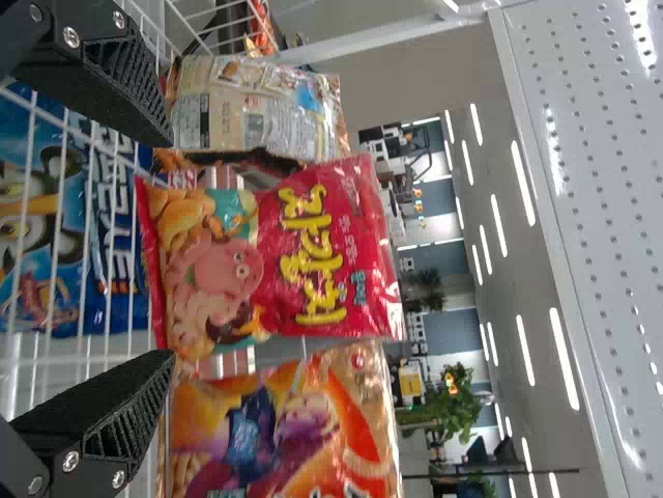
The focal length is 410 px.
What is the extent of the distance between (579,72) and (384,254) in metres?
0.267

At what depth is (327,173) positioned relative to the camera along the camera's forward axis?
376mm

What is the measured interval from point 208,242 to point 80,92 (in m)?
0.213

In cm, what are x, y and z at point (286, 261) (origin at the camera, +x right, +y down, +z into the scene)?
(-4.1, 1.3, 33.5)

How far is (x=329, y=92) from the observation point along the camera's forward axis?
47.5 cm

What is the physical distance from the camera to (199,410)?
1.073 ft

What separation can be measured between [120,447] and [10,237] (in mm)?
356

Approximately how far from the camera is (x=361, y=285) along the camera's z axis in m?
0.351

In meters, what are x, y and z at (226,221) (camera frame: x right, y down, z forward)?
(-0.091, -0.021, 0.337)

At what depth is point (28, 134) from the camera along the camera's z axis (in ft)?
1.223

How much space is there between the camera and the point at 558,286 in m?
0.355

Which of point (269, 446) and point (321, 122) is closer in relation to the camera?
point (269, 446)

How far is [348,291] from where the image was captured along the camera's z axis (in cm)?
34.7

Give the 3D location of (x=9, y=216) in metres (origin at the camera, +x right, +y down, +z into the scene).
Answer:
(-0.296, -0.028, 0.367)

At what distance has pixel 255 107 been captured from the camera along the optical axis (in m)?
0.398

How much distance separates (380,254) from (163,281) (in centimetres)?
18.7

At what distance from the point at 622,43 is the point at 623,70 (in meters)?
0.031

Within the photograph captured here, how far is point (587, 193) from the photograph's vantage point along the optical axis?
368 mm

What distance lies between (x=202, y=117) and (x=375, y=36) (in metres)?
0.199
